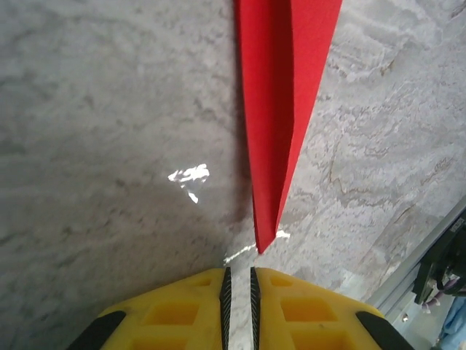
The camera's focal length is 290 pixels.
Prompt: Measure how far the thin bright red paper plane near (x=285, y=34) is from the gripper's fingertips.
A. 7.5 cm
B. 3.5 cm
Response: A.

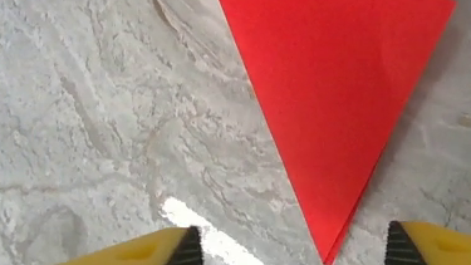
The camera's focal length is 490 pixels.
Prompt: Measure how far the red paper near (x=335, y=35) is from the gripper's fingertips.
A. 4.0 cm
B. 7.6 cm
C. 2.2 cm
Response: B.

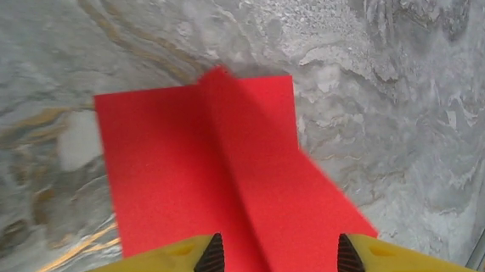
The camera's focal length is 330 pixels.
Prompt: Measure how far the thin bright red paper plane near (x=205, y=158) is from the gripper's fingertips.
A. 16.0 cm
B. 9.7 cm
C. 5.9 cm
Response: C.

